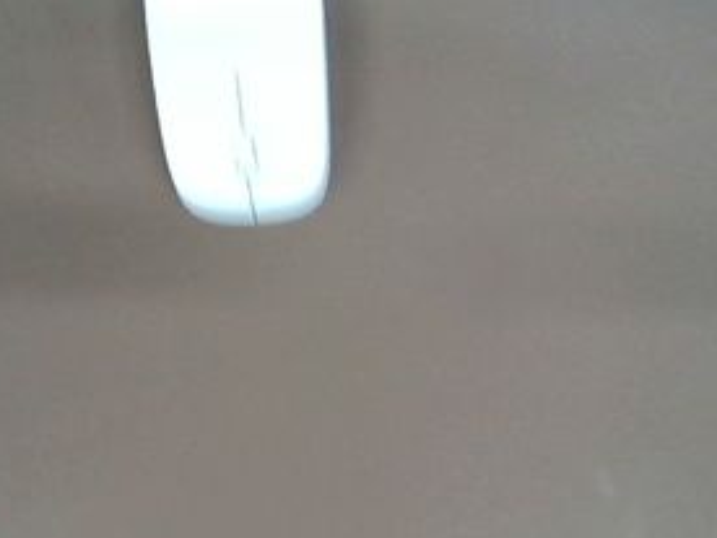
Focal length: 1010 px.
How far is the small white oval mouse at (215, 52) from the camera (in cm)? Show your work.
Real size: about 5.7 cm
Edge pixels: (151, 58), (327, 44)
Size in pixels = sqrt((327 - 151)^2 + (58 - 44)^2) = 177 px
Distance = focal length * real size / size in pixels = 1010 * 5.7 / 177 = 32.5 cm
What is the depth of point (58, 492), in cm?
43.6
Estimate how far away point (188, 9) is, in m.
0.320
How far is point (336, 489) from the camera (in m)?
0.432
